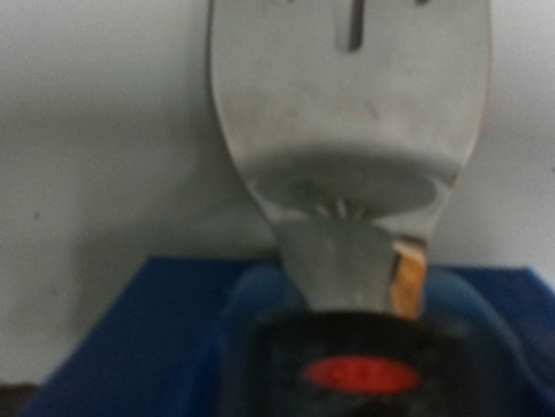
At which pixel can you see the metal spatula, and how far away, in cm? (350, 104), 7.7 cm
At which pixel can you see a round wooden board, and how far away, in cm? I don't see a round wooden board.
Find the distance between point (521, 54) and the camera. Reply in plain English. The photo places point (521, 54) at a depth of 8.6 cm.
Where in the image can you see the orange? There isn't an orange in this view.
Point (247, 240) and point (126, 274): distance? Reply in plain English. The distance from point (247, 240) to point (126, 274) is 2.0 cm.
